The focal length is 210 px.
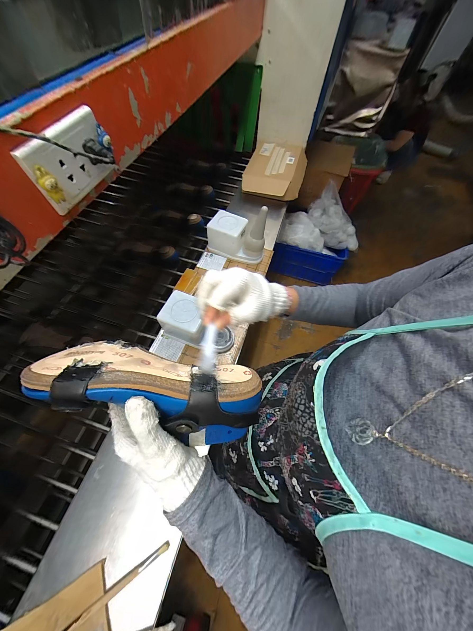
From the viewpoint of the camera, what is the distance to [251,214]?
97.0 cm

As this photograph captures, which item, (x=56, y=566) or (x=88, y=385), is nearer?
(x=88, y=385)

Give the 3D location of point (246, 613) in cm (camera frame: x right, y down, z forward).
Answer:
(1.0, 29.2, 20.5)

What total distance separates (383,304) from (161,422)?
13.07 inches

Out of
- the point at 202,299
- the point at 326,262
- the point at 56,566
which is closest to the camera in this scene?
the point at 202,299

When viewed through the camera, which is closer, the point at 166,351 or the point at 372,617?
the point at 372,617

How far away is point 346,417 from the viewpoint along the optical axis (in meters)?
0.198

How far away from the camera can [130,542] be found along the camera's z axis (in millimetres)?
402

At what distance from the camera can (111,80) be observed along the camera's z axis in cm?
28.5

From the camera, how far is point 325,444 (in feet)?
0.534

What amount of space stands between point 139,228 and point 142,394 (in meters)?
0.899

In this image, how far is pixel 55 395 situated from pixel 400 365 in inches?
11.89

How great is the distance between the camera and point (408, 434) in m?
0.147

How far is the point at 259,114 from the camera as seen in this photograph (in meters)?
1.073

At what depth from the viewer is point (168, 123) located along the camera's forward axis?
0.411 m

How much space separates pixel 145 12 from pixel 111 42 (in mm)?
70

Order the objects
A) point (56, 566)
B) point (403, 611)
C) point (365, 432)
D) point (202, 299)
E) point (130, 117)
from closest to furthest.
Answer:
point (403, 611), point (365, 432), point (202, 299), point (130, 117), point (56, 566)

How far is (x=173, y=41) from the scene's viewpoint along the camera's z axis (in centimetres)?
36.3

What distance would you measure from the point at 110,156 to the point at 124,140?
107mm

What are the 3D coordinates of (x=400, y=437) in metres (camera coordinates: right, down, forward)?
(0.118, 0.088, 0.151)

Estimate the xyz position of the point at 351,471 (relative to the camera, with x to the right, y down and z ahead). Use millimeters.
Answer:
(96, 129, 173)

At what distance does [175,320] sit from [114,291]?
70.0cm
